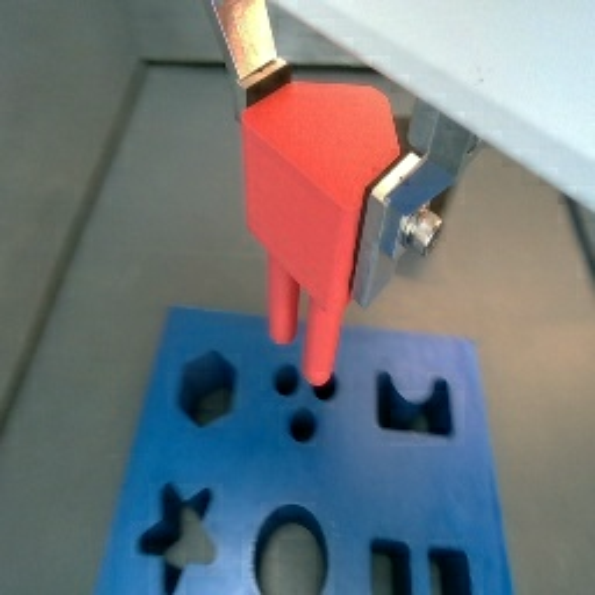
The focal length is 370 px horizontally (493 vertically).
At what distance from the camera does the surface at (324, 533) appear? 214 millimeters
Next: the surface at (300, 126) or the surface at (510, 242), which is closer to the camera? The surface at (300, 126)
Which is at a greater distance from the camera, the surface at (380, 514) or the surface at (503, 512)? The surface at (503, 512)
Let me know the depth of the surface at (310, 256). 134 millimeters
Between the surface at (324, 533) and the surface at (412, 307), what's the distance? 182 millimeters
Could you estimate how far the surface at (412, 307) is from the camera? 336 millimeters
